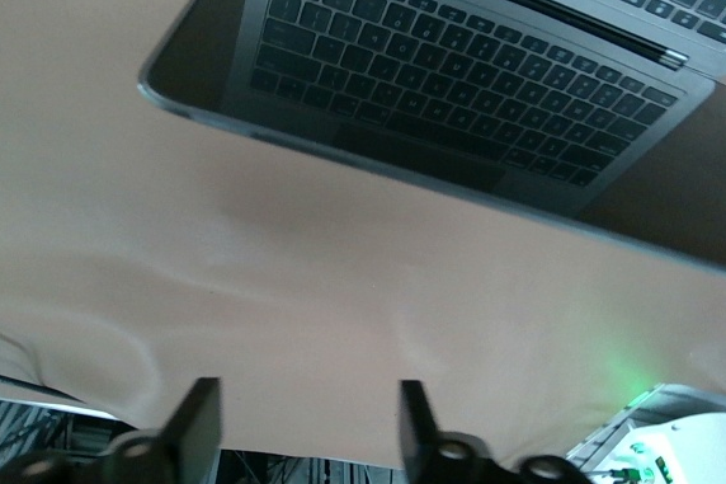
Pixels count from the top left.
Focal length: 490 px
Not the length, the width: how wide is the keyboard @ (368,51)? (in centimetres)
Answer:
Around 8.7cm
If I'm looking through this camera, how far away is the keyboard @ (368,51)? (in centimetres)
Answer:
Around 29.6cm
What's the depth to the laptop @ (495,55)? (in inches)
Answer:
Around 11.8in
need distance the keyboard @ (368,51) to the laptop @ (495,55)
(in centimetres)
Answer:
Around 7.8cm
